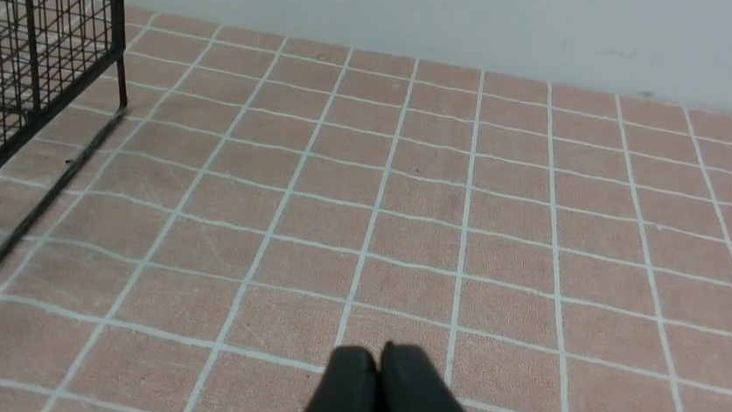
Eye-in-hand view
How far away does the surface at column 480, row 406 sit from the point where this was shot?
It's about 36.6 cm away.
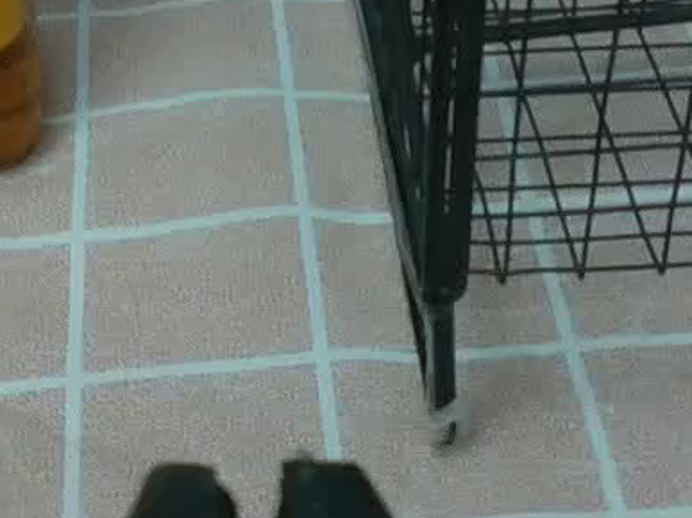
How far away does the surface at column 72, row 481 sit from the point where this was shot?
It's about 29.6 cm away.
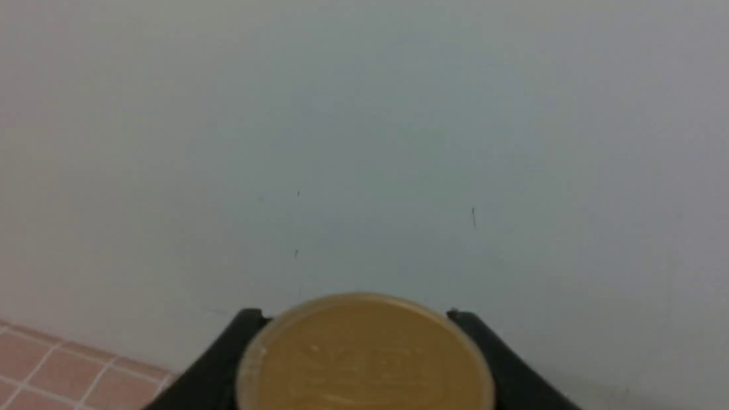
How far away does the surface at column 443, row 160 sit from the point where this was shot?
It's about 34.4 cm away.
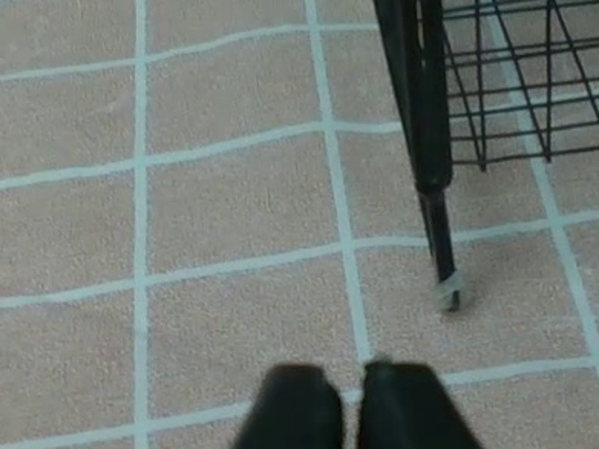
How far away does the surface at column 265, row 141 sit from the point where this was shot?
It's about 34.9 cm away.
